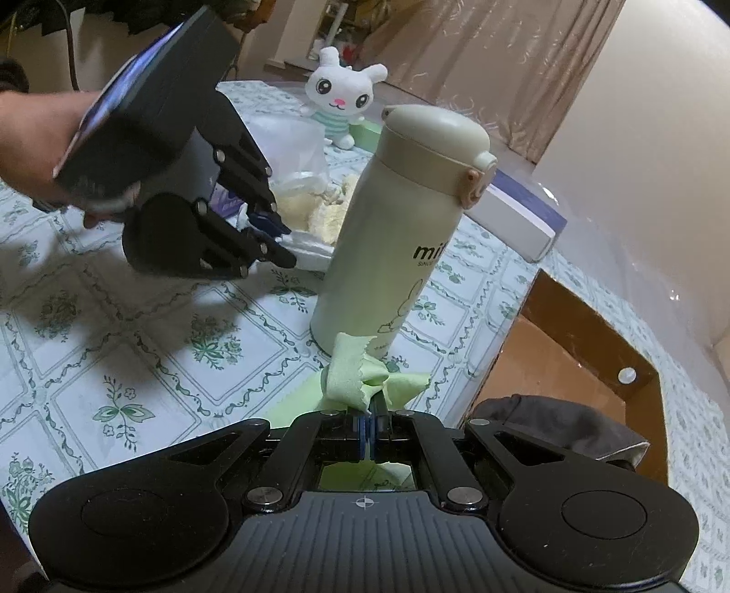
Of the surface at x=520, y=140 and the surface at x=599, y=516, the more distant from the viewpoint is the surface at x=520, y=140.
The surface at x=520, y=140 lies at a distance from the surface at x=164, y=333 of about 2.02 m.
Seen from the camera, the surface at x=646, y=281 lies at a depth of 0.83 m.
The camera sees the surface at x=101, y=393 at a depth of 0.16 m.
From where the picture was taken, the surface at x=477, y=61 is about 1.52 m away.
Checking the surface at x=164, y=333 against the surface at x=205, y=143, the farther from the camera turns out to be the surface at x=164, y=333.
